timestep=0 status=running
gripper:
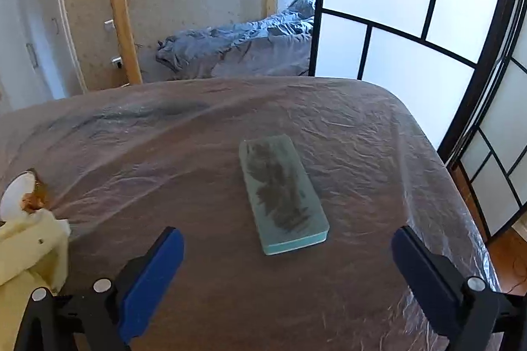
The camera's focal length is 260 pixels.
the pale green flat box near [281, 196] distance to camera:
16.1 cm
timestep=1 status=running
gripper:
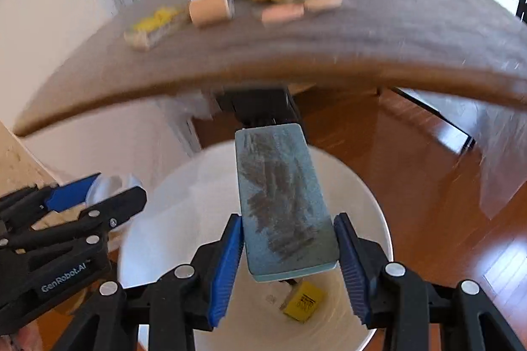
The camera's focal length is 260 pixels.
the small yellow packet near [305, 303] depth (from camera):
37.9 cm
